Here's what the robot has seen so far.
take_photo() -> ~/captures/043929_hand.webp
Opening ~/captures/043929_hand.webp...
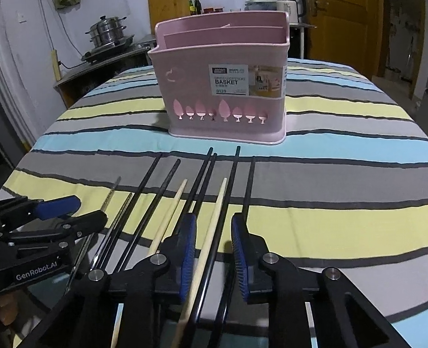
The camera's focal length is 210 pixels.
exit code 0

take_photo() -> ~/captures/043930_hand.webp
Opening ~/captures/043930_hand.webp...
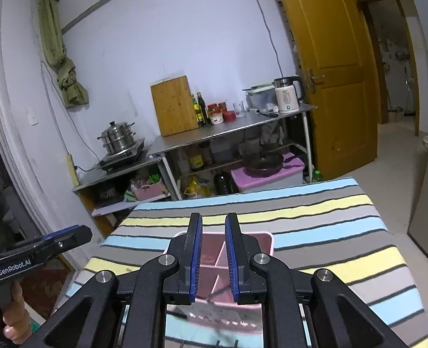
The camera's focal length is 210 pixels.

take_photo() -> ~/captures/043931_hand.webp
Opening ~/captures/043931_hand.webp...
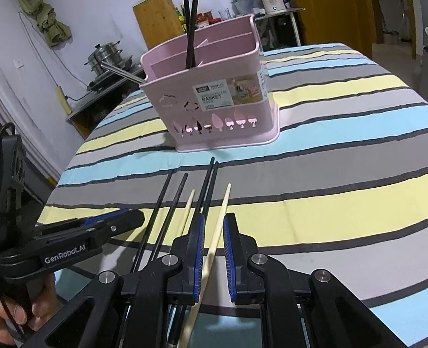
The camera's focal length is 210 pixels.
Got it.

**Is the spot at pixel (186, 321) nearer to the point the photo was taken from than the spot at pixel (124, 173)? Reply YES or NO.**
YES.

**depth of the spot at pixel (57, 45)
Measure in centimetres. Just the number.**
110.1

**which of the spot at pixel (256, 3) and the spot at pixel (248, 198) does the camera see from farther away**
spot at pixel (256, 3)

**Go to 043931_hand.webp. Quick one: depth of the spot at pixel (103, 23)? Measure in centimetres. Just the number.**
115.3

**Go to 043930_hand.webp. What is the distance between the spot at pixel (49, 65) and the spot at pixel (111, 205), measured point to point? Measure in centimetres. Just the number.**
130.2

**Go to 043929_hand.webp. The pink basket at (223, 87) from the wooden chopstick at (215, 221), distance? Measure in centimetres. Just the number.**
12.7

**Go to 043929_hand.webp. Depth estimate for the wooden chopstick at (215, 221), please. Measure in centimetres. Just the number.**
16.3

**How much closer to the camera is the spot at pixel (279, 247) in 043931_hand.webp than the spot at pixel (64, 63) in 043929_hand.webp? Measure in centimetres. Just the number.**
94.4

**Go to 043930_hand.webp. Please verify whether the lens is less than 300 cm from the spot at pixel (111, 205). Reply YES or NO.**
YES.

